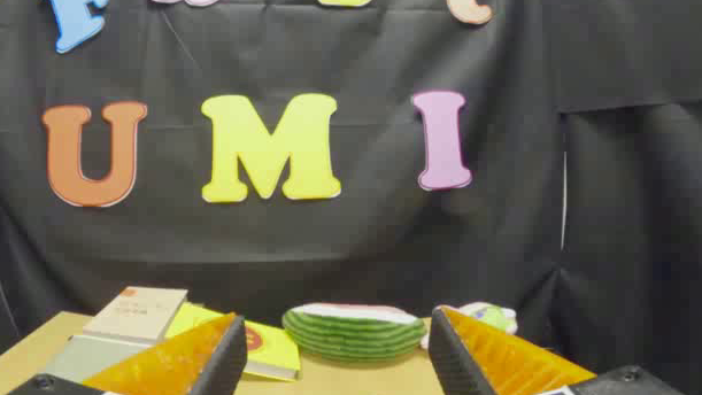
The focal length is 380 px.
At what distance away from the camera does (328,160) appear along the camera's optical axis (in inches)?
39.70

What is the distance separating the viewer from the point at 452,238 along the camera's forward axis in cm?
107.8

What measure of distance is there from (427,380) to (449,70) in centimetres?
93.9

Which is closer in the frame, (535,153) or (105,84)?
(105,84)

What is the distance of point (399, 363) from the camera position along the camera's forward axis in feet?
2.475

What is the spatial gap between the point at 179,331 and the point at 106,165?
584 mm

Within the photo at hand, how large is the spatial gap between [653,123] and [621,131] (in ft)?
0.386

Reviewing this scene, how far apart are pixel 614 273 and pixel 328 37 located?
1161 millimetres

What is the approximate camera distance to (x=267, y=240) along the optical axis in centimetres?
97.9

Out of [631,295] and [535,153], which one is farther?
[535,153]

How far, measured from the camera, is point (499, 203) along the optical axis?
42.71 inches

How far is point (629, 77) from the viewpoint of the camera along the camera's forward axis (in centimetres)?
79.1

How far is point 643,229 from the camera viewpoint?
0.806 m

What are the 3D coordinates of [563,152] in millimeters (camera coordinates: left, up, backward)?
(-691, 158, -1077)

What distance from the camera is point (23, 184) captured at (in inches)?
31.94

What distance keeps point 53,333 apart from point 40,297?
238 millimetres

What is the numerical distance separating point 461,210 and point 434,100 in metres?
0.375

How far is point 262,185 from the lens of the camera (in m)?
0.979

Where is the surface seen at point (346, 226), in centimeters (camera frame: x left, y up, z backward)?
(1.2, -9.1, -101.9)

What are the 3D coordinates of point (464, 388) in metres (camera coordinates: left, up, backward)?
(-0.034, -0.066, -0.096)

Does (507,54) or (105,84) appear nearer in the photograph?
(105,84)
